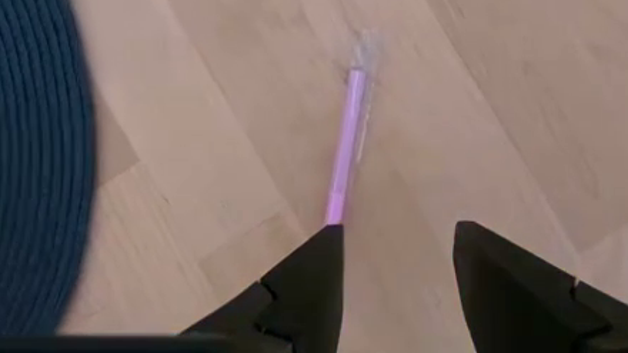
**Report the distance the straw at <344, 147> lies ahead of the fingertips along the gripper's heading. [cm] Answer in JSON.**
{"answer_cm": 8.5}

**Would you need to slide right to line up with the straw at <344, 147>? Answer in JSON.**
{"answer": false}

